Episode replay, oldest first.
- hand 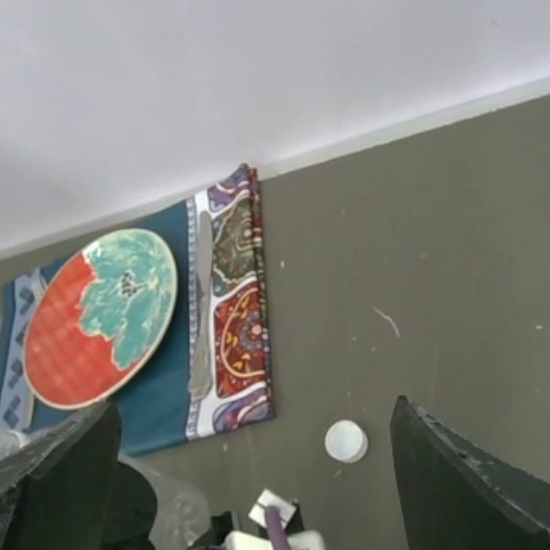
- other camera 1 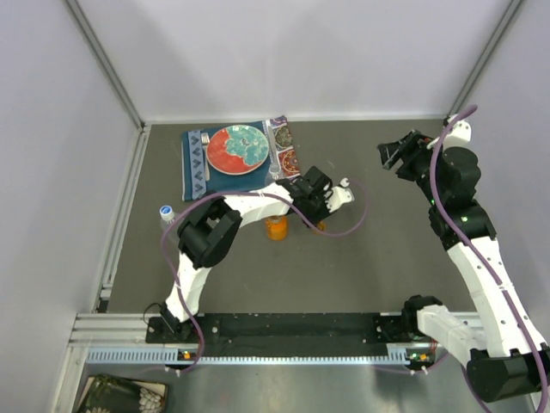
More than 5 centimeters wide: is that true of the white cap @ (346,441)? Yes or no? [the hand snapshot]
no

